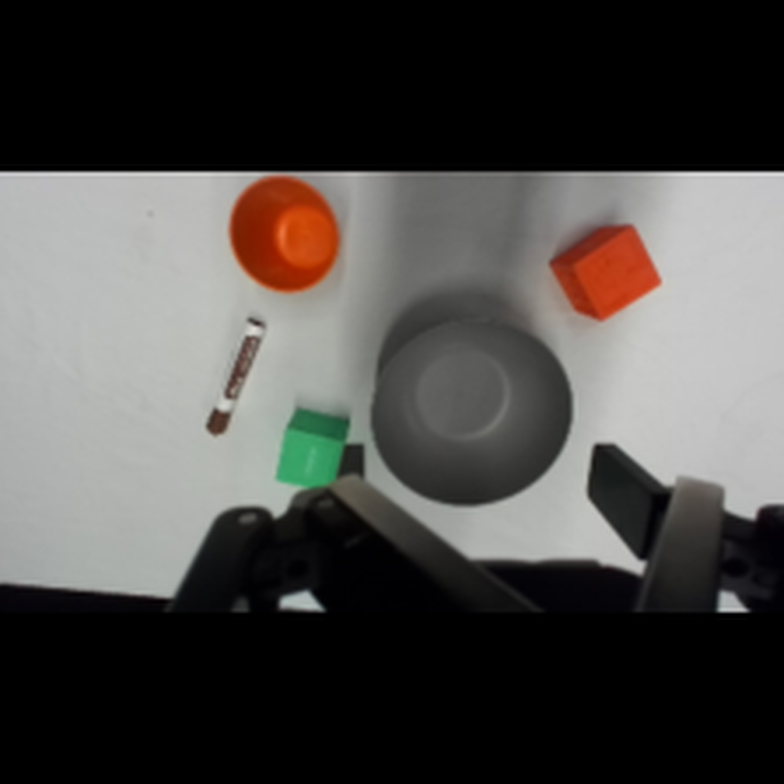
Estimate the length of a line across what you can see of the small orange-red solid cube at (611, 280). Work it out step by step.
Actual size ≈ 6.0 cm
Opposite edges: (589, 240), (625, 304)
Size in pixels = √((625 - 589)² + (304 - 240)²) = 73 px
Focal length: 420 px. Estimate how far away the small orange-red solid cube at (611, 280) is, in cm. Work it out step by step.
Depth = focal length · actual size / size in pixels = 420 · 6.0 / 73 = 34.5 cm
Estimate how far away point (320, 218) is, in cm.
36.9
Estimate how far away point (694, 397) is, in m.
0.426
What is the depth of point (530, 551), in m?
0.485
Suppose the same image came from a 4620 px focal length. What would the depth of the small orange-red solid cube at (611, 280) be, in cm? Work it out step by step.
Depth = focal length · actual size / size in pixels = 4620 · 6.0 / 73 = 379.7 cm
